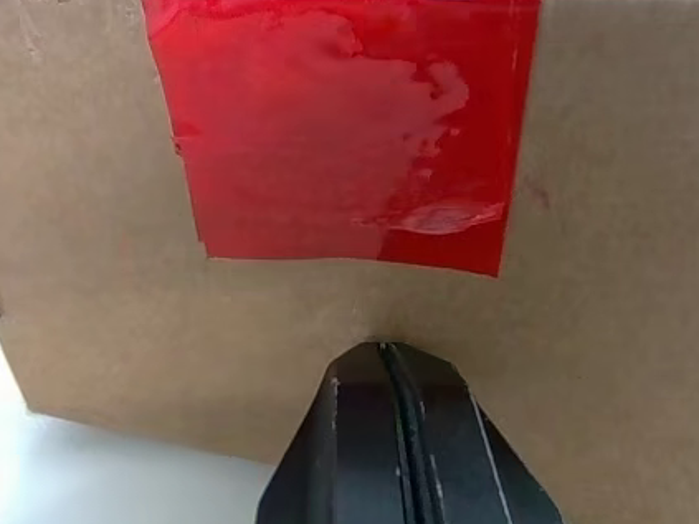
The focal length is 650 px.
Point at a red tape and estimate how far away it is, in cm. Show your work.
Location: (346, 111)
Edge pixels: (169, 106), (519, 129)
Size in pixels = √((519 - 169)² + (129 - 106)²) = 351 px
Actual size ≈ 4.1 cm
Distance = focal length · actual size / size in pixels = 650 · 4.1 / 351 = 7.6 cm
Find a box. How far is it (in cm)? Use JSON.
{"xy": [658, 346], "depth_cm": 8.3}
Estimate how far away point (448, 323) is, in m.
0.089
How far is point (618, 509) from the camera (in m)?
0.099
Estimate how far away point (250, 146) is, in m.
0.078
